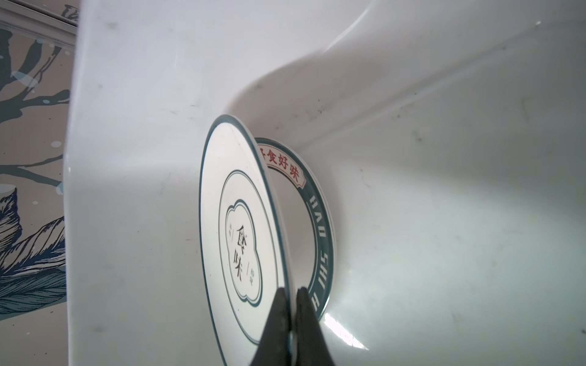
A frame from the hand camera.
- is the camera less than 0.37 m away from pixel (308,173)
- Yes.
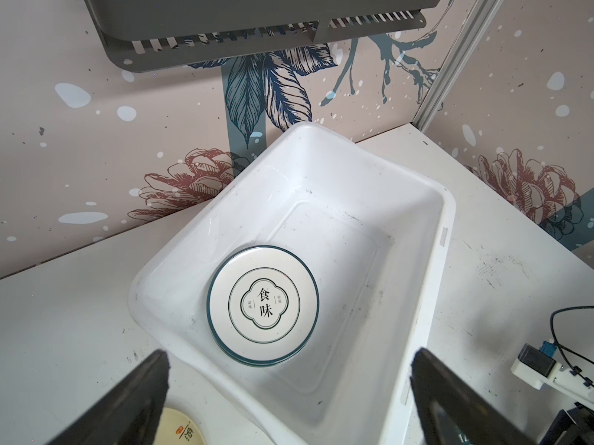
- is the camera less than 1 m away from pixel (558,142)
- Yes.
